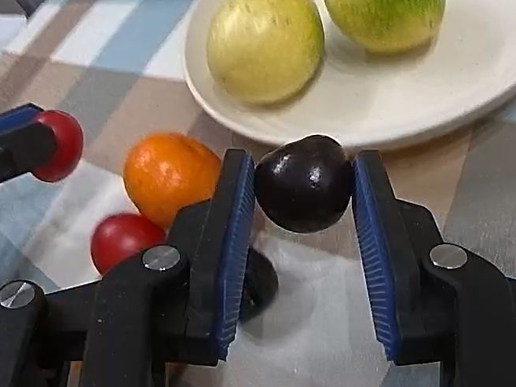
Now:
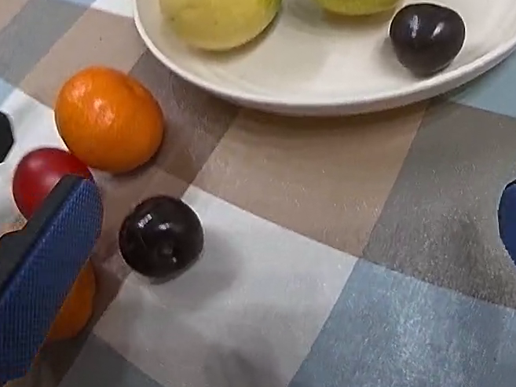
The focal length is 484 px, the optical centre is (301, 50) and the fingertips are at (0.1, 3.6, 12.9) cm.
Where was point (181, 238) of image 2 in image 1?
[256, 282]
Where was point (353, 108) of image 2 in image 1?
[405, 141]
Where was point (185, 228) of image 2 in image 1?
[259, 272]
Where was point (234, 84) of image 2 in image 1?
[290, 132]
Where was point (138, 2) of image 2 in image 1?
[188, 66]
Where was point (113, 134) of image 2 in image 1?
[181, 194]
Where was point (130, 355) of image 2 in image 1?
out of view
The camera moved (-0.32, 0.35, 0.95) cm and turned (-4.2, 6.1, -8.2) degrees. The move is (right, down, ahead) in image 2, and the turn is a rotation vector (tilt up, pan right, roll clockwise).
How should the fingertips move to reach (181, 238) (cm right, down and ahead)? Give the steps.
In image 1: (256, 282)
Lens distortion: too large to triangulate
Depth by eye ≈ 13.1 cm
Right of the camera ≈ -3.5 cm
Down from the camera ≈ 5.5 cm
From the fingertips = (right, down, depth) - fingertips = (-3.5, 5.5, 13.1) - (0.1, 3.6, 12.9) = (-3.6, 1.9, 0.2) cm
Between the fingers? no
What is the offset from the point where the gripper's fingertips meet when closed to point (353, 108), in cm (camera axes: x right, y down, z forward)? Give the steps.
In image 1: (405, 141)
Lens distortion: too large to triangulate
Depth by eye ≈ 14.4 cm
Right of the camera = (x - centre x) × depth / focal length = (353 - 301) × 14.4 / 484 = 1.5 cm
Down from the camera = (y - centre y) × depth / focal length = (108 - 50) × 14.4 / 484 = 1.7 cm
From the fingertips = (right, down, depth) - fingertips = (1.5, 1.7, 14.4) - (0.1, 3.6, 12.9) = (1.4, -1.9, 1.5) cm
Between the fingers? no
